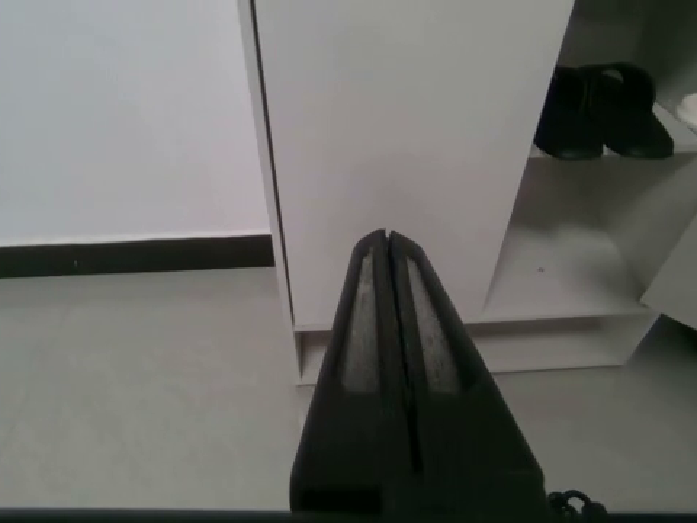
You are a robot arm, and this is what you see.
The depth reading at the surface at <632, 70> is 0.524 m.
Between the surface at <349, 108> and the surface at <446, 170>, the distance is 0.105 m.
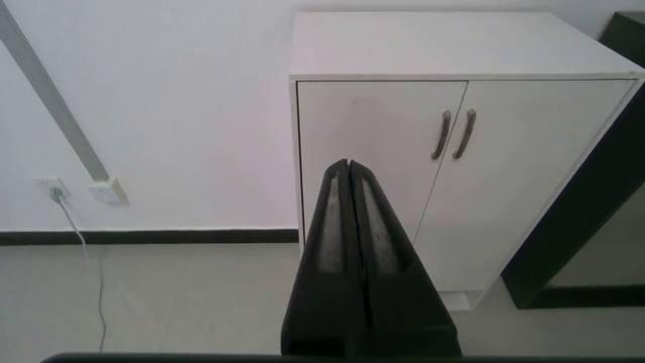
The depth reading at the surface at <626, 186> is 0.574 m.
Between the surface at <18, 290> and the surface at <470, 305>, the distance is 1.292 m.
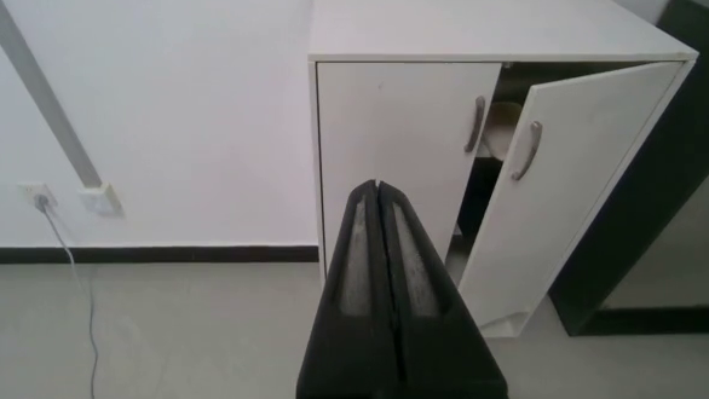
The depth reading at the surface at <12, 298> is 0.985 m.
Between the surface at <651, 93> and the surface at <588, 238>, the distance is 0.442 m.
